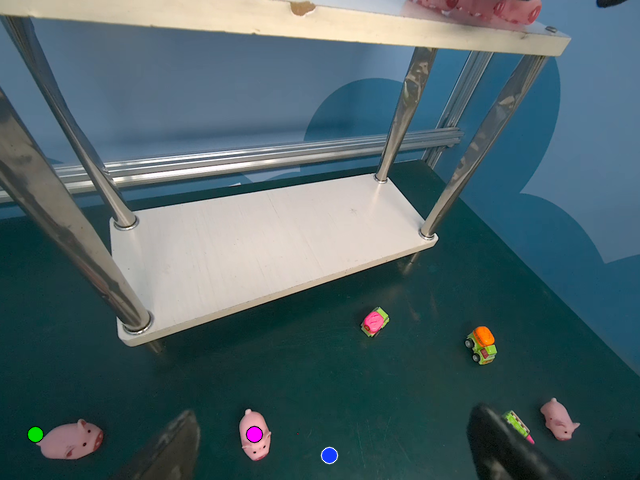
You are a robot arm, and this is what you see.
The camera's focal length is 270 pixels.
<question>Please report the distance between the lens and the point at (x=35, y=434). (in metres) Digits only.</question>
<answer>0.282</answer>
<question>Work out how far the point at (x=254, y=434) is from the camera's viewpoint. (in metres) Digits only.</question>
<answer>0.290</answer>
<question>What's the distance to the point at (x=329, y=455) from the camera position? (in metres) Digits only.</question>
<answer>0.306</answer>
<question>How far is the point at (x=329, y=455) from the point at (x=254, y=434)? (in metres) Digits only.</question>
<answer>0.096</answer>
